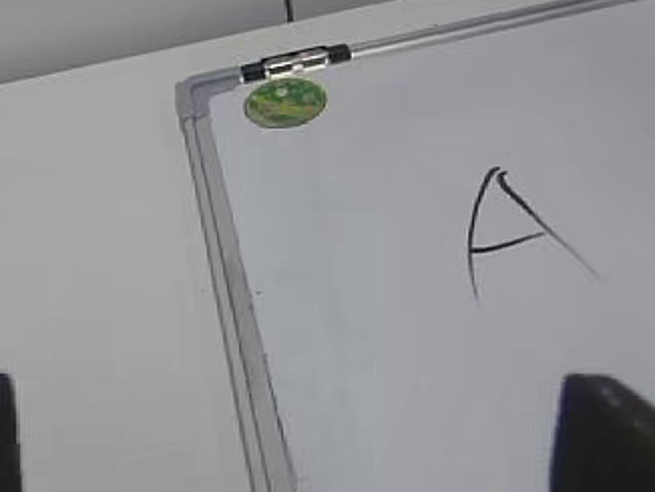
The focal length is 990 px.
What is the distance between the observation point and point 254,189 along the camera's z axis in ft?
1.949

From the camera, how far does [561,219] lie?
55.5 cm

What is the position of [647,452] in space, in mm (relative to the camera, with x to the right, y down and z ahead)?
(31, 20, 101)

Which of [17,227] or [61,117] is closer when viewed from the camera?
[17,227]

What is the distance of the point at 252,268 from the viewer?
0.547m

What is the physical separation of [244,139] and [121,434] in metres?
0.224

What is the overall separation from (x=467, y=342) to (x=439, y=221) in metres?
0.087

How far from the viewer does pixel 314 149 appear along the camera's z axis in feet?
2.023

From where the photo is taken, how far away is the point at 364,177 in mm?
593

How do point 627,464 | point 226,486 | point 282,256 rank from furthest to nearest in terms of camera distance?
1. point 282,256
2. point 226,486
3. point 627,464

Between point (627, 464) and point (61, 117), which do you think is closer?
point (627, 464)

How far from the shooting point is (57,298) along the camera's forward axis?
54.8 cm

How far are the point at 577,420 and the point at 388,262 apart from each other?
1.410 ft

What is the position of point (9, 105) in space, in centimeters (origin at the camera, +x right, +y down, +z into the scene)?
(-22.8, -10.1, 68.9)

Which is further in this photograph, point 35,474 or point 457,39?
point 457,39

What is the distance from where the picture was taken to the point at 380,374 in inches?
19.28

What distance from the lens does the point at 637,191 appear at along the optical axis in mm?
566

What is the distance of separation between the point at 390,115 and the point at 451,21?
4.66 inches

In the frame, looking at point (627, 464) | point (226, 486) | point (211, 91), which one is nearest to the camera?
point (627, 464)

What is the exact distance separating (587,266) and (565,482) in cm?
42.4

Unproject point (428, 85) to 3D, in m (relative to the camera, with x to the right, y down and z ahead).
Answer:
(0.067, -0.106, 0.654)

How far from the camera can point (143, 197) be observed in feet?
1.979

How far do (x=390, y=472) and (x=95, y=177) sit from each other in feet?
0.933
